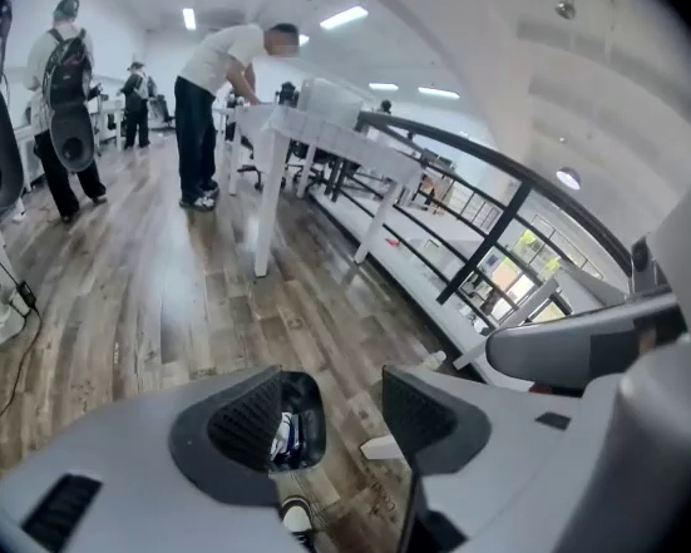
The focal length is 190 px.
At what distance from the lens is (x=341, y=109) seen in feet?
2.981

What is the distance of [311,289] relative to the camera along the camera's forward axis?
100.8 centimetres

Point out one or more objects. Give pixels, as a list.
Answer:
- trash bin (311, 405)

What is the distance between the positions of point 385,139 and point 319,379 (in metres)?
3.155

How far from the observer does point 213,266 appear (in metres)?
0.853

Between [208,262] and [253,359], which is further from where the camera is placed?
[208,262]

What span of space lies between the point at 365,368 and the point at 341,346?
13.9cm

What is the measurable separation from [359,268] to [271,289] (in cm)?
63.4

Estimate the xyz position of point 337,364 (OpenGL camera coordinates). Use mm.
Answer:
(-28, -364, -746)

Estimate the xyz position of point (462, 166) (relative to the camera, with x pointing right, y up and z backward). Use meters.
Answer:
(3.081, 2.856, -4.168)

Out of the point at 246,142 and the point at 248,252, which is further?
the point at 246,142

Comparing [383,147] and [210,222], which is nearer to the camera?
[383,147]

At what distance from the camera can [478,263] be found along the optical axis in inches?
38.29

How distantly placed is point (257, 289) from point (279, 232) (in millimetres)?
569

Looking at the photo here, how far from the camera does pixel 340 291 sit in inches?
42.51

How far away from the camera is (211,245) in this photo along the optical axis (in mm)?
951

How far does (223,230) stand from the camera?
42.83 inches

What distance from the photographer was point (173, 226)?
36.55 inches
